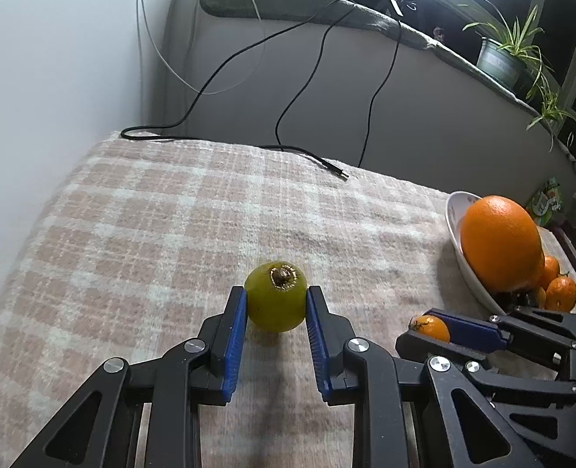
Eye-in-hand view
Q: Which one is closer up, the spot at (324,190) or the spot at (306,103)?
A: The spot at (324,190).
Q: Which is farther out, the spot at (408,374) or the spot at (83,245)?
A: The spot at (83,245).
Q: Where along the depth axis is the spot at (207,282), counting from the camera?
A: 5.9 inches.
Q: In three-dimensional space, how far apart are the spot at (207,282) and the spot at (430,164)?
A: 25.2 inches.
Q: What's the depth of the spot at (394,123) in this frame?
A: 20.4 inches.
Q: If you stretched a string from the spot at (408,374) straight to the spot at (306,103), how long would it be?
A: 19.8 inches.
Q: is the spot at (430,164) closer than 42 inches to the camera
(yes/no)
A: Yes.
